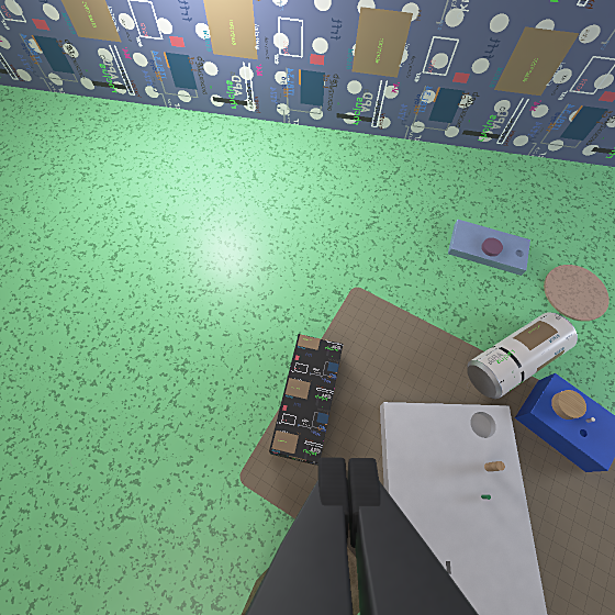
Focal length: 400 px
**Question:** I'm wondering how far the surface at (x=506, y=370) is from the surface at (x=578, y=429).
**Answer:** 101 mm

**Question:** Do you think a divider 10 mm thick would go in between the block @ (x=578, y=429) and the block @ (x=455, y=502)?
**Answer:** Yes

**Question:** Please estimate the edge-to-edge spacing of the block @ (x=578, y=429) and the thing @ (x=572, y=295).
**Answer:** 109 mm

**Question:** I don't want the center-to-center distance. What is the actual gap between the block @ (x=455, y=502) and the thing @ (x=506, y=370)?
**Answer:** 8 mm

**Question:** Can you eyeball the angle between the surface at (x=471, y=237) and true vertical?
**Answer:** 90 deg

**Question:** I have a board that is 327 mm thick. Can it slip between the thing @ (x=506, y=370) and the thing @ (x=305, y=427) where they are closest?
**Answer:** No

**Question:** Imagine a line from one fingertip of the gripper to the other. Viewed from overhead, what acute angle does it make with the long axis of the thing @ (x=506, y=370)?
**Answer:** 32 deg

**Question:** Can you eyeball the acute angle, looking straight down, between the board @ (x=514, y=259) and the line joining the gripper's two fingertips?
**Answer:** 18 deg

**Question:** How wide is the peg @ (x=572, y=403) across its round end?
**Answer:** 31 mm

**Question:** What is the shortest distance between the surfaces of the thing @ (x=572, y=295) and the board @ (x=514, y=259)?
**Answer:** 33 mm

